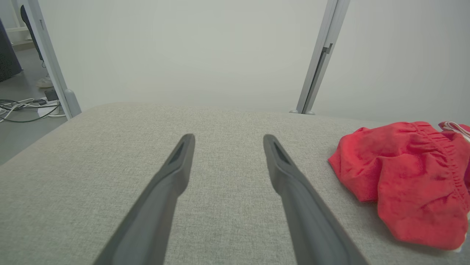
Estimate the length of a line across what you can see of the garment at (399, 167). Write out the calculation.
True size: about 13.4 cm
Endpoints: (399, 122), (399, 239)
Size in the image = 239 - 122 = 117 px
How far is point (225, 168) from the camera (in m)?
0.255
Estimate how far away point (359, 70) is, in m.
0.644
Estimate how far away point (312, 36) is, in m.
0.592
